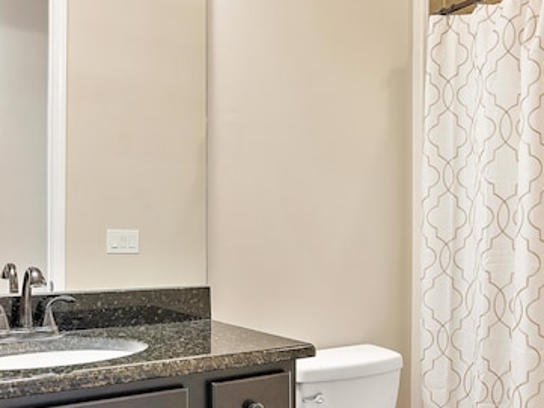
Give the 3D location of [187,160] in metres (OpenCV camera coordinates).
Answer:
(-0.24, -0.13, 1.85)

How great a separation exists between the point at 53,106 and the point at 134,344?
68 centimetres

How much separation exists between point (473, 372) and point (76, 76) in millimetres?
1516

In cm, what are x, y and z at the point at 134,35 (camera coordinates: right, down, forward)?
(-38, -47, 180)

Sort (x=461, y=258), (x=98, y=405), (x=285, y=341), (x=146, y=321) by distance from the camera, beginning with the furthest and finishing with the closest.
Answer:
(x=461, y=258) > (x=146, y=321) > (x=285, y=341) > (x=98, y=405)

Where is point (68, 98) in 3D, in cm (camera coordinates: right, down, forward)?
(-54, -28, 172)

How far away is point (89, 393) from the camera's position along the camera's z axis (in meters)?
1.15

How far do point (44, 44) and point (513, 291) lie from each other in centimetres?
152

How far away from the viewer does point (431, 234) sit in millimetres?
2147

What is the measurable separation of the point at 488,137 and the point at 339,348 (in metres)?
0.85

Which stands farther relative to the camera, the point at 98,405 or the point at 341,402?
the point at 341,402

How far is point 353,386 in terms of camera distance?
1.82 metres

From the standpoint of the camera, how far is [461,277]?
6.78 ft

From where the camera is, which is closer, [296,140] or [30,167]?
[30,167]

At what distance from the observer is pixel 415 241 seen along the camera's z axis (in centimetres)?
227

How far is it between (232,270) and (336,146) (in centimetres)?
57

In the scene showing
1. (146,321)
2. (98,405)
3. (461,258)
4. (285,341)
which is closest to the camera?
(98,405)

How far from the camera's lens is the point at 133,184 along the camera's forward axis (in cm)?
178

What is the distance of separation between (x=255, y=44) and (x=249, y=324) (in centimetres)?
87

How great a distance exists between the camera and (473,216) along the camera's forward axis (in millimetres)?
2003

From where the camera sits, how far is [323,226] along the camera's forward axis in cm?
208

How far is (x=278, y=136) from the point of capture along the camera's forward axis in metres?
2.00
